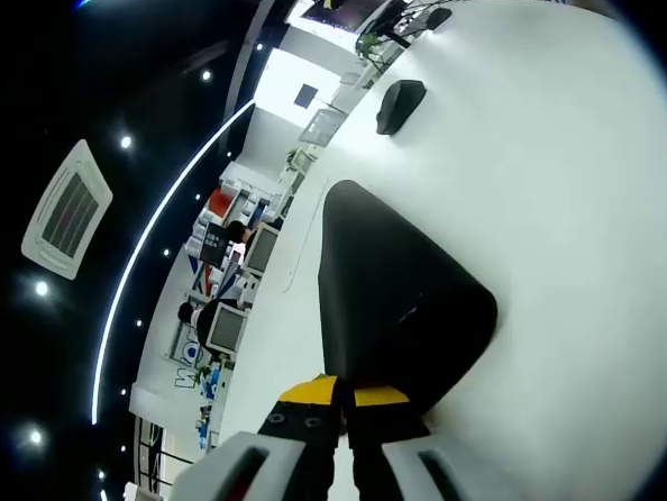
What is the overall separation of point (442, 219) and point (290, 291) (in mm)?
319

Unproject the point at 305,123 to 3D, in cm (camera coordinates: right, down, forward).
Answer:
(-67.3, -302.9, 501.5)

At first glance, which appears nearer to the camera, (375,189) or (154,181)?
(375,189)

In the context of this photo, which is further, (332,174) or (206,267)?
(206,267)

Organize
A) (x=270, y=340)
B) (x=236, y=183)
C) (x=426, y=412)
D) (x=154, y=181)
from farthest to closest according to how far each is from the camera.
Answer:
(x=236, y=183), (x=154, y=181), (x=270, y=340), (x=426, y=412)

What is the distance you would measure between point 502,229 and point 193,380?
16.730ft

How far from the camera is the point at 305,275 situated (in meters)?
0.351

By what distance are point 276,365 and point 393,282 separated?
0.279 metres

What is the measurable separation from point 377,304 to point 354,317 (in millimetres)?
12

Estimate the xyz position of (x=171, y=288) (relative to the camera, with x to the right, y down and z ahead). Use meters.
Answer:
(-3.394, 0.722, 4.045)

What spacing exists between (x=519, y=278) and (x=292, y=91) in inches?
225.01

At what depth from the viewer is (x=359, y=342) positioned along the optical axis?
8.5 centimetres

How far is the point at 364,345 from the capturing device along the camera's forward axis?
8.3 centimetres

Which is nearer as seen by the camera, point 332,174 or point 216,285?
point 332,174

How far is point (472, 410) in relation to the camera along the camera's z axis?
62 millimetres

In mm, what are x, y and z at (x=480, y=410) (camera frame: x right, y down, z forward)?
(54, 58, 60)

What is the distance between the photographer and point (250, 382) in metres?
0.427

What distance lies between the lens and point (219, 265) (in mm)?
2837

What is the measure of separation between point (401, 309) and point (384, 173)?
0.195 m

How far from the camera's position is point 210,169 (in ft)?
15.294

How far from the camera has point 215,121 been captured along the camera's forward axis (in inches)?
148.14

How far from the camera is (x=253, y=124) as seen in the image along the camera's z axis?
5.183 meters

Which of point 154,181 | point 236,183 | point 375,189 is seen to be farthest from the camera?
point 236,183
